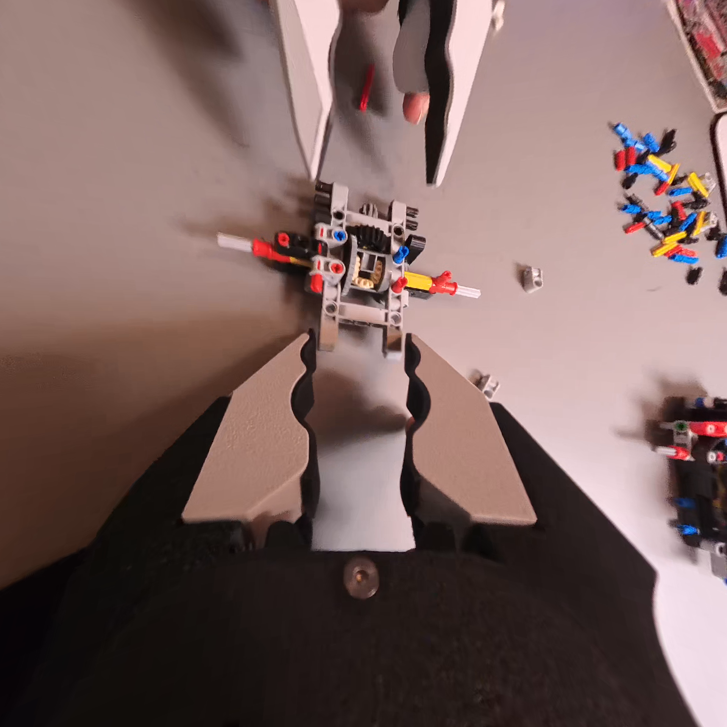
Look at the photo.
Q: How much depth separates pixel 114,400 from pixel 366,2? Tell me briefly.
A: Around 1.2in deeper.
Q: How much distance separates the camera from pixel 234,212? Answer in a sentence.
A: The depth is 6.1in.
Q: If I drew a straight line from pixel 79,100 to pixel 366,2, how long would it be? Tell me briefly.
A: About 6.0in, straight-line.
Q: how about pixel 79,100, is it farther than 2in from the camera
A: yes
